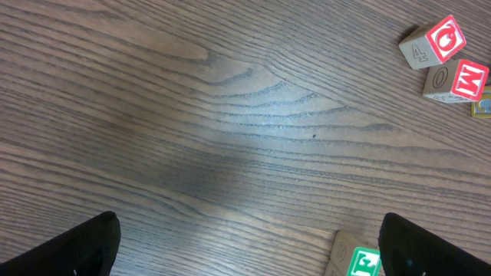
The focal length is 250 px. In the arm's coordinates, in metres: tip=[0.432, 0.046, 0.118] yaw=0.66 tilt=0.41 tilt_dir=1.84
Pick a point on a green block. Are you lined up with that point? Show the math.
Green block: at (370, 261)
Where the gripper would land: (222, 166)
Error right in the image ~ 0.127 m
Error up in the image ~ -0.082 m
Image right, in the arm's axes = (cos(yaw), sin(yaw)) = (cos(0.66), sin(0.66)) = (0.790, 0.613)
Image up, in the arm's axes = (-sin(yaw), cos(yaw)) = (-0.613, 0.790)
Move = error right * image right + error up * image up = 0.127 * (0.790, 0.613) + (-0.082) * (-0.613, 0.790) = (0.151, 0.013) m
Target = tip + move = (0.432, 0.046) + (0.151, 0.013) = (0.583, 0.059) m
Length of the move = sqrt(0.151**2 + 0.013**2) = 0.152 m
Lined up (within 0.02 m)? 0.152 >= 0.02, so no
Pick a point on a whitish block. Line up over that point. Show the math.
Whitish block: at (435, 41)
Where the gripper would land: (222, 166)
Error right in the image ~ 0.175 m
Error up in the image ~ 0.106 m
Image right, in the arm's axes = (cos(yaw), sin(yaw)) = (cos(0.66), sin(0.66)) = (0.790, 0.613)
Image up, in the arm's axes = (-sin(yaw), cos(yaw)) = (-0.613, 0.790)
Move = error right * image right + error up * image up = 0.175 * (0.790, 0.613) + 0.106 * (-0.613, 0.790) = (0.073, 0.191) m
Target = tip + move = (0.432, 0.046) + (0.073, 0.191) = (0.505, 0.237) m
Length of the move = sqrt(0.073**2 + 0.191**2) = 0.204 m
Already lined up (within 0.02 m)? 0.204 >= 0.02, so no
